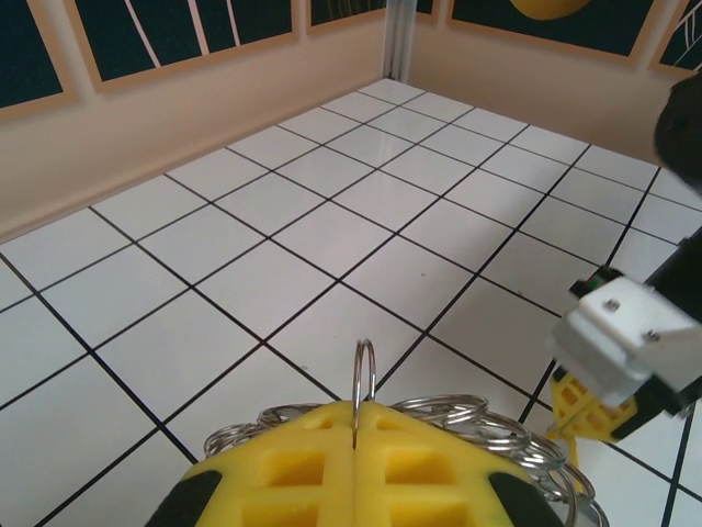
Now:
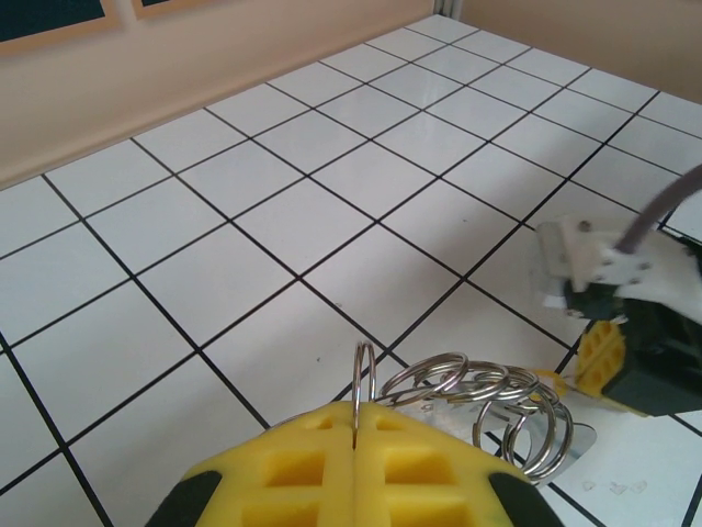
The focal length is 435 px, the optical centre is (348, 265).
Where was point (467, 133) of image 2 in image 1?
[421, 189]
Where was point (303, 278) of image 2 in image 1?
[267, 342]
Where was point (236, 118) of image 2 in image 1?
[196, 182]
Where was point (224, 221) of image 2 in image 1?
[186, 287]
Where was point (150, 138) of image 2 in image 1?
[109, 206]
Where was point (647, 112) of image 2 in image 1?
[582, 164]
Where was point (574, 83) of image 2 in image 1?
[515, 139]
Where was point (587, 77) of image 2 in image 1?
[526, 133]
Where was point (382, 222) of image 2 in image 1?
[343, 281]
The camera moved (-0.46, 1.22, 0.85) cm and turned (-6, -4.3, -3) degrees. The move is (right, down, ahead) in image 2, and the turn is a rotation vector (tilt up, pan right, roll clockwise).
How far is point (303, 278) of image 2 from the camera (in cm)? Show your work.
Match in image 1: (267, 342)
Lens distortion: small
Corrected for the turn = (267, 342) rotated by (6, 4.3, 3) degrees = (299, 292)
Shift in y = 292 - 278 = 14 px
Pixels from centre = 292 - 265 = 27 px
Depth = (focal length * move down - pixels from centre * move ahead) / shift = (435 * 1.22 - 27 * 0.85) / 14 = (530.7 - 22.95) / 14 = 507.75 / 14 = 36.3 cm
